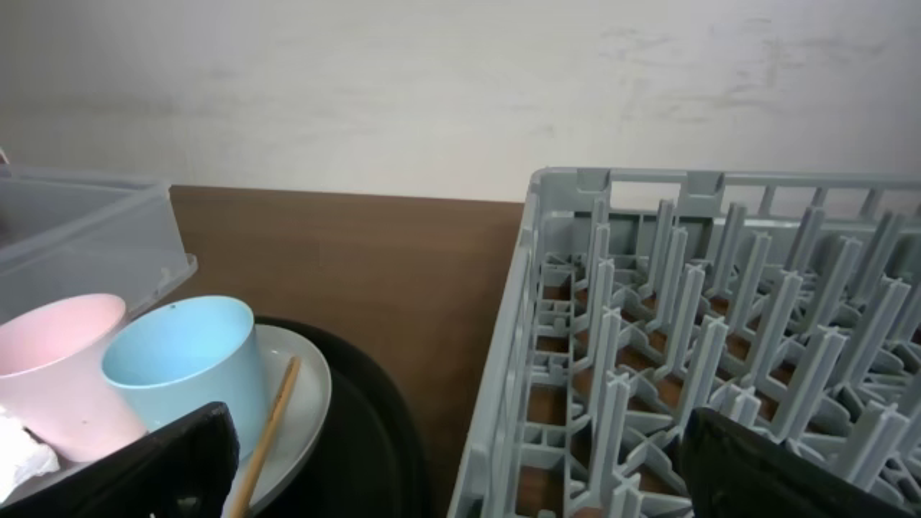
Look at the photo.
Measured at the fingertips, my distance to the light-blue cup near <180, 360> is 250 millimetres.
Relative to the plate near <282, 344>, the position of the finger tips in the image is lower.
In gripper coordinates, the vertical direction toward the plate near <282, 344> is down.
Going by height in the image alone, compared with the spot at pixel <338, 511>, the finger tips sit higher.
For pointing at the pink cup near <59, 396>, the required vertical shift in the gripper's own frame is down.
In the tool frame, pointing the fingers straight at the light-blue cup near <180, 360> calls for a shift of 167 millimetres left and 101 millimetres down.
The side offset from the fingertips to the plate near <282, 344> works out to 136 millimetres left.
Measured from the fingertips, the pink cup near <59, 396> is 266 millimetres away.
